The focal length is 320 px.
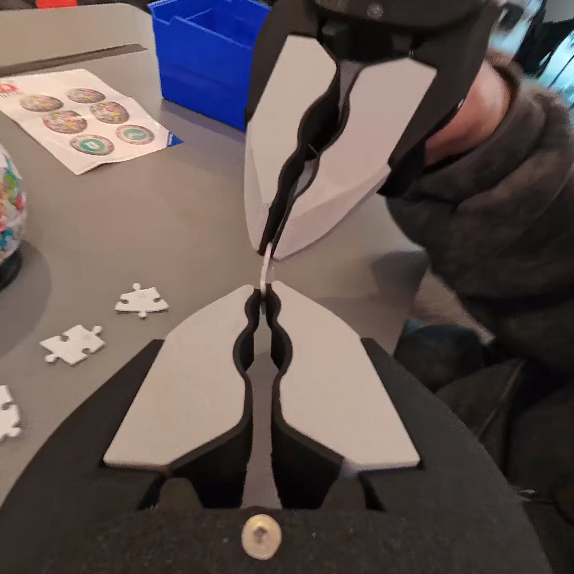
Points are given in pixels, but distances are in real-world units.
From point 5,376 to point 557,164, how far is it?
0.398 m

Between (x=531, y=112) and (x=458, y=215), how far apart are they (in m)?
0.074

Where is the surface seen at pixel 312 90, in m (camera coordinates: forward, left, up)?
(0.139, -0.009, 0.079)

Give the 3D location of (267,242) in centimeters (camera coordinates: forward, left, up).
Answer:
(13.5, 0.9, 1.7)

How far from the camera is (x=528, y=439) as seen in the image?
256mm

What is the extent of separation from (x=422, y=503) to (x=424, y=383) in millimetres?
327

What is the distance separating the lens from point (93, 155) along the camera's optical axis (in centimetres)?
36.5

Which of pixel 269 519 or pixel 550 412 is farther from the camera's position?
pixel 550 412

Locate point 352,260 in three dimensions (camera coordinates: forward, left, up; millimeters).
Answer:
(382, -72, 27)

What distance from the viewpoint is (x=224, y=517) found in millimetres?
48

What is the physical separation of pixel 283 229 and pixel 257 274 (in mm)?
198

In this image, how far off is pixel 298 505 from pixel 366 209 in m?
0.369

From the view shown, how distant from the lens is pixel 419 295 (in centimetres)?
49.0

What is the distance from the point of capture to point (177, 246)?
317mm

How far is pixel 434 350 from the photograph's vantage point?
38.0cm

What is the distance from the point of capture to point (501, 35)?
1469 mm

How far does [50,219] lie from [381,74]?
301 mm

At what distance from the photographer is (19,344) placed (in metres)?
0.214

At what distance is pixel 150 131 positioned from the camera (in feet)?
1.407

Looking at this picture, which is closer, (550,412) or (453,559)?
(453,559)
